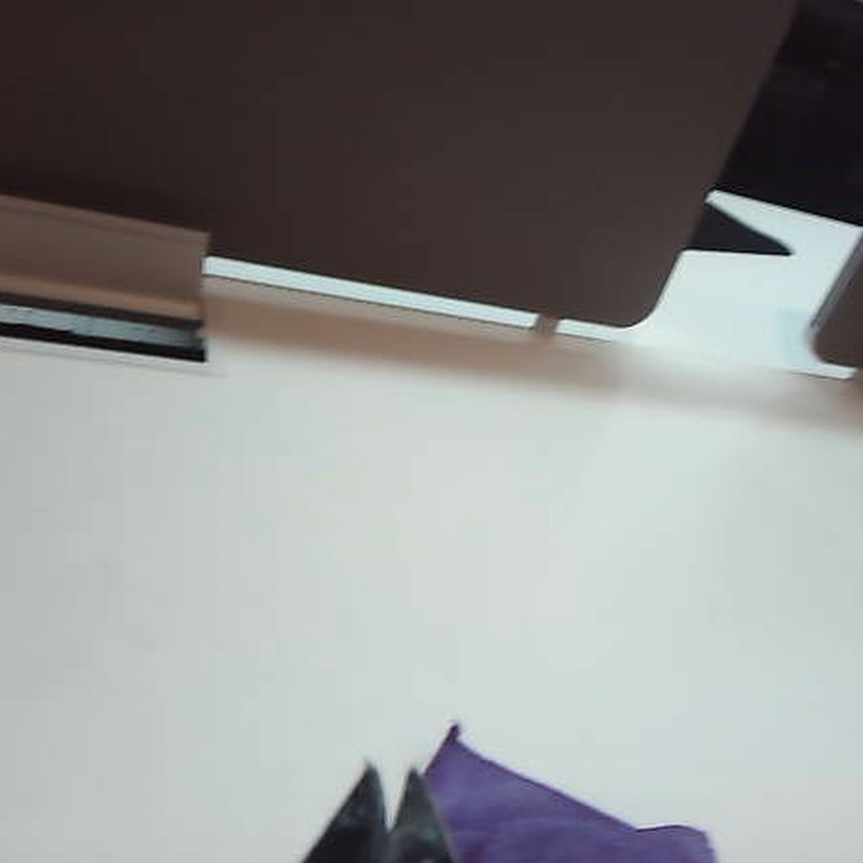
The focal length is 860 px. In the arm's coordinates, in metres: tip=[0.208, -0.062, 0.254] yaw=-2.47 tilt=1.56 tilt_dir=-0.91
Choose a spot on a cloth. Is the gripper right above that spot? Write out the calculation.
Cloth: pixel (540, 850)
Where the gripper would land: below the picture
Error right in the picture ≈ 0.088 m
Error up in the picture ≈ 0.151 m
Picture right, in the arm's axes = (cos(yaw), sin(yaw)) = (cos(-2.47), sin(-2.47)) = (-0.783, -0.622)
Picture up, in the arm's axes = (-sin(yaw), cos(yaw)) = (0.622, -0.783)
Move = error right × picture right + error up × picture up = 0.088 × (-0.783, -0.622) + 0.151 × (0.622, -0.783) = (0.025, -0.173) m
New position = tip + move = (0.208, -0.062) + (0.025, -0.173) = (0.233, -0.235) m
Distance to move = √(0.025² + (-0.173)²) = 0.175 m
Lined up (within 0.02 m)? 0.175 ≥ 0.02, so no
